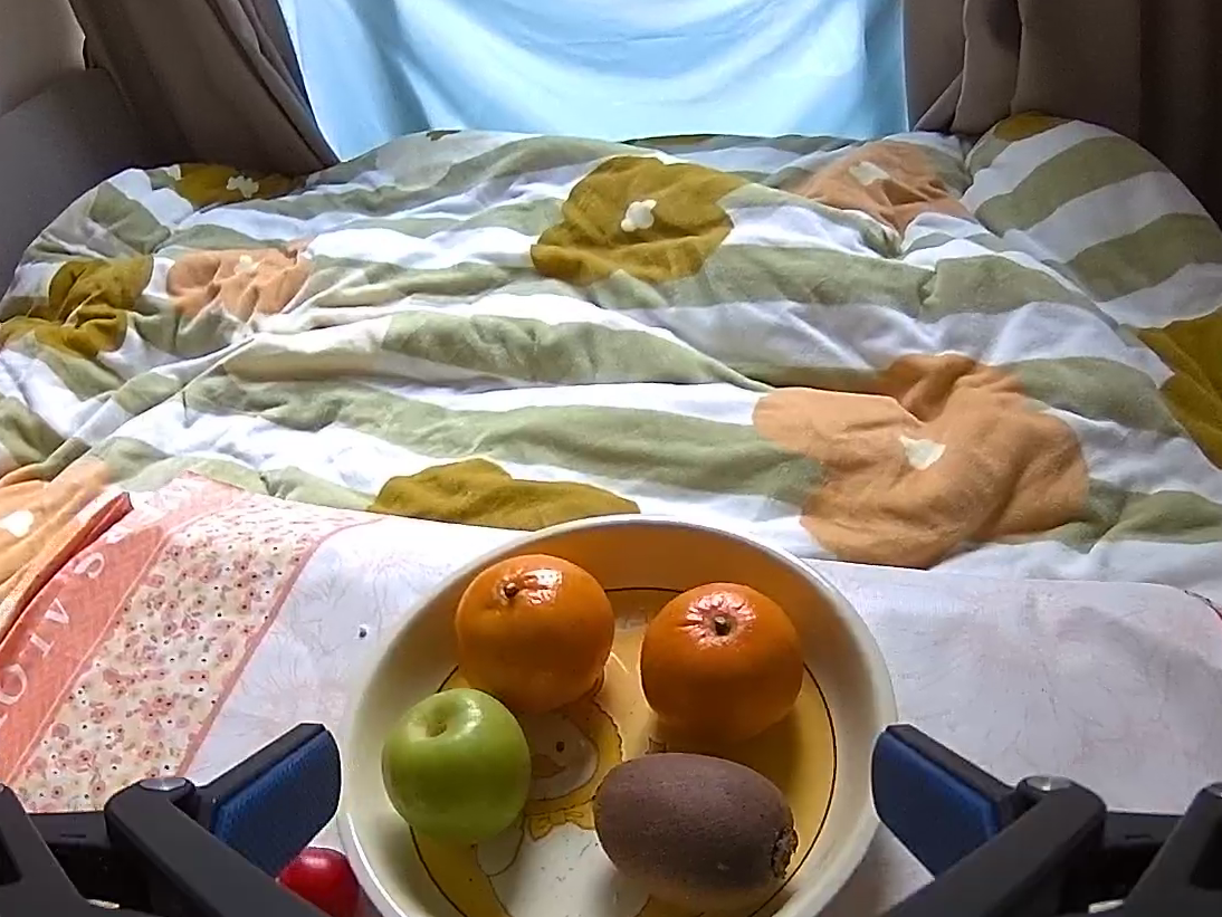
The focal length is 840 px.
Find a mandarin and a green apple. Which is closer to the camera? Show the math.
Mandarin: at (533, 621), depth: about 30.2 cm
Green apple: at (452, 757), depth: about 26.5 cm
Depths: 26.5 < 30.2
Closer to the camera: green apple
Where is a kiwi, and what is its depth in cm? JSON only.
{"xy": [700, 833], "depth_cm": 24.4}
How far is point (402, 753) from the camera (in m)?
0.272
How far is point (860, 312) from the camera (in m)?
0.754
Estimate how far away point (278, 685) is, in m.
0.372
